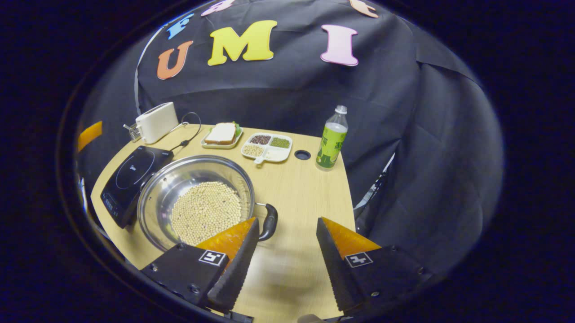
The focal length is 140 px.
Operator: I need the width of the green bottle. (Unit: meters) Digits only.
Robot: 0.057
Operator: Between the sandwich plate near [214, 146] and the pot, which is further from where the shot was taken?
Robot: sandwich plate
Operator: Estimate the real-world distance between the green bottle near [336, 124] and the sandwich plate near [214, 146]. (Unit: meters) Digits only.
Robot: 0.413
